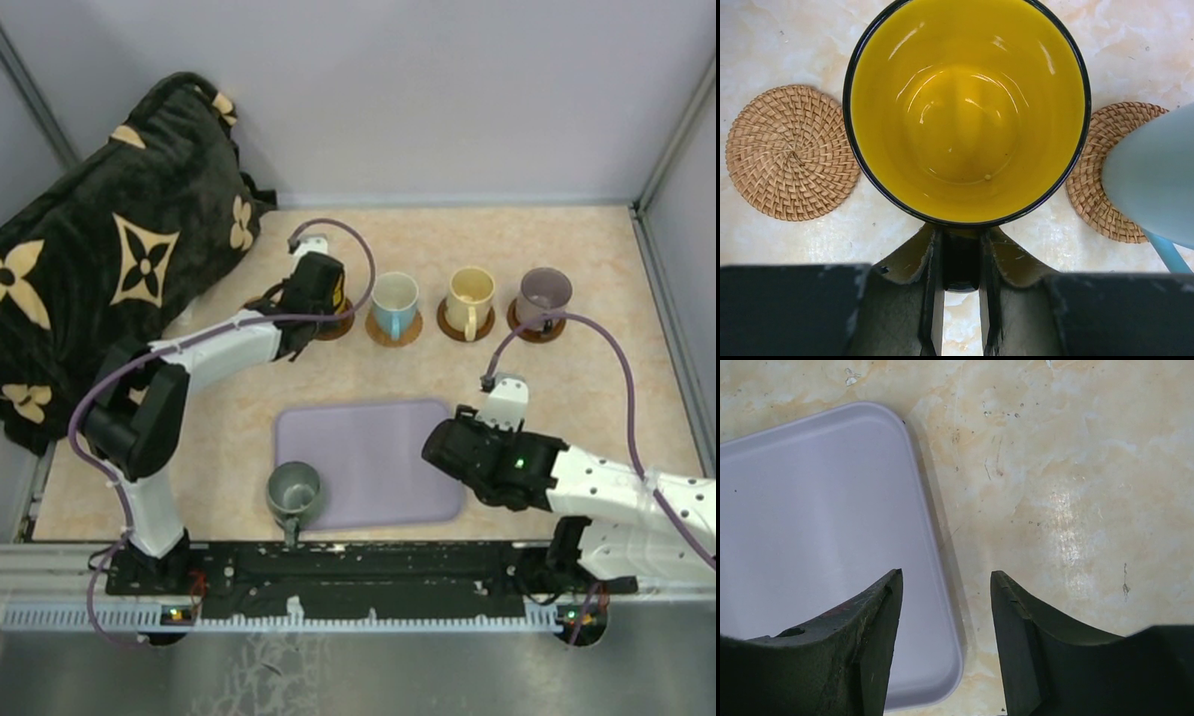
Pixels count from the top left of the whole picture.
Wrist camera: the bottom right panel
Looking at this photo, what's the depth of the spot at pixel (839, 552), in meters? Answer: That's 0.221 m.
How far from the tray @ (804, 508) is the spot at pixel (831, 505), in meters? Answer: I'd say 0.022 m.
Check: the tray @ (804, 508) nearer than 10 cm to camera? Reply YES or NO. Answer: NO
